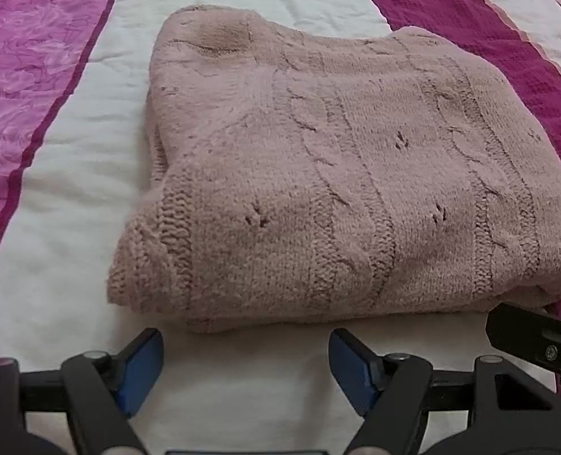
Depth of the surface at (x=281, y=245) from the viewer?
It's about 143 mm away.
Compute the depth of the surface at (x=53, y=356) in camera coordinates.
143 mm from the camera.
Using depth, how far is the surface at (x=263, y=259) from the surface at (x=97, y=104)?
Just about 179 mm.
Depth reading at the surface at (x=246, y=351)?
About 161 mm from the camera.
